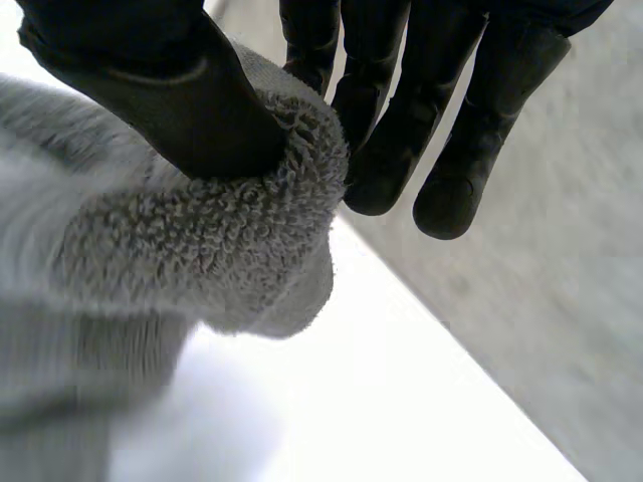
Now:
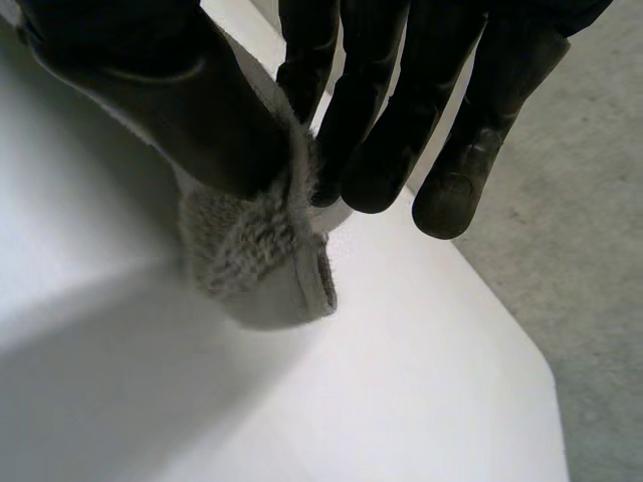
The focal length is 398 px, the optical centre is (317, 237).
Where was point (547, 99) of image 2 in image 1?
[602, 259]
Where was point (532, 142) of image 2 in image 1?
[594, 301]
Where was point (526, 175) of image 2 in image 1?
[593, 336]
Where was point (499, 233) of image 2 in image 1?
[572, 398]
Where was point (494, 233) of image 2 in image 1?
[566, 397]
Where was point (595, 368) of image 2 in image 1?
out of view
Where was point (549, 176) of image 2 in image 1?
[619, 338]
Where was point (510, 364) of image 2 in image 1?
out of view
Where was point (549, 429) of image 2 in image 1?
out of view
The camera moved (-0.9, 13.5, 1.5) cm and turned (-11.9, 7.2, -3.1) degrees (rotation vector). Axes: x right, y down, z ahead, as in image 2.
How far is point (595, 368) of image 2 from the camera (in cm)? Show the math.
Match in image 1: out of view, so can't triangulate
Estimated depth ≈ 63.3 cm
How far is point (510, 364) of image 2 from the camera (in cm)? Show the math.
Match in image 1: out of view, so can't triangulate
Estimated depth ≈ 54.3 cm
